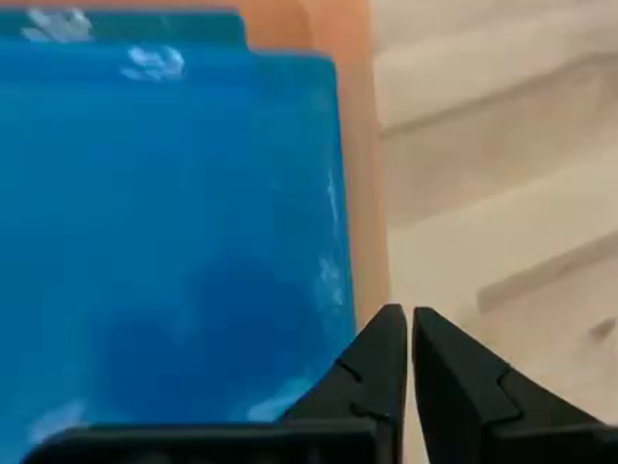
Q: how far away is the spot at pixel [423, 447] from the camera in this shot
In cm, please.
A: 21.7 centimetres
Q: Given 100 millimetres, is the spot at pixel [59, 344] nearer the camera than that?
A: No
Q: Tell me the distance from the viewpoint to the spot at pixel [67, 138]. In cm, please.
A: 17.9 centimetres
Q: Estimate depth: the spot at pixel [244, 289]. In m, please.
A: 0.180 metres
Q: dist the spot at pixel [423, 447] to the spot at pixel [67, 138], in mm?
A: 200 millimetres
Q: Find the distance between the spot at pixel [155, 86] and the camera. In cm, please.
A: 18.4 centimetres
